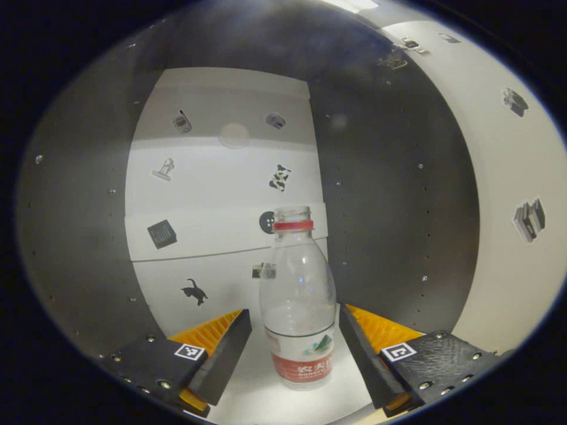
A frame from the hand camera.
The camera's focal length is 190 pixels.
Between the point at <398, 244> and the point at <207, 200>, the object deeper in the scene is the point at <207, 200>.
From where the picture was taken, the point at <248, 117> is about 0.32 m away.
The distance between the lens and the point at <142, 265> is 0.22 m.
Measured point to point, the point at <155, 199> and the point at <248, 117> are 0.24 m apart.
Between the point at <171, 326> and the point at <328, 324>, the one closer to the camera is the point at <328, 324>.
The distance from the camera to the point at <155, 199> is 0.24 m.
The actual distance between the point at <171, 326> and the point at <328, 324> is close to 0.27 m.
